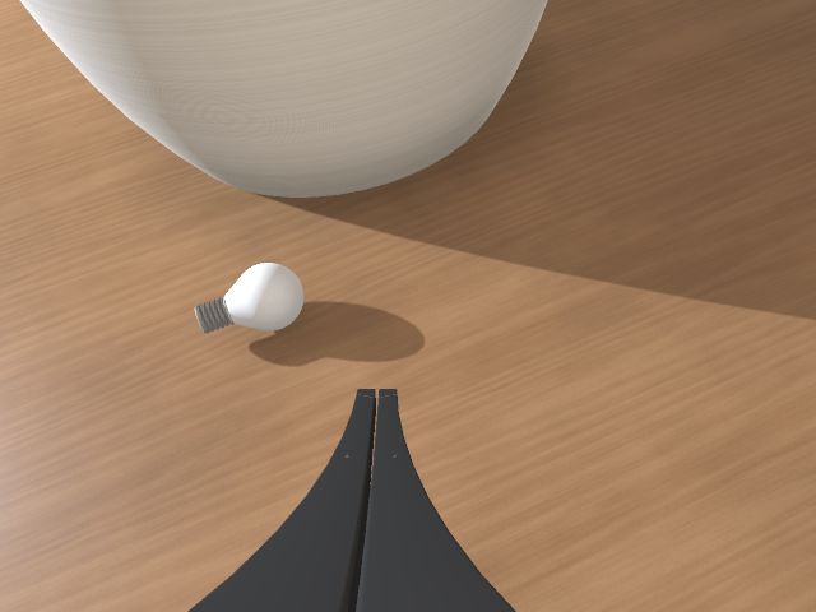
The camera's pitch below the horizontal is 50°.
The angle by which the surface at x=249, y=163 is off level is 66°.
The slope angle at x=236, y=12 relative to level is 85°.
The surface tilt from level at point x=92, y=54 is 81°.
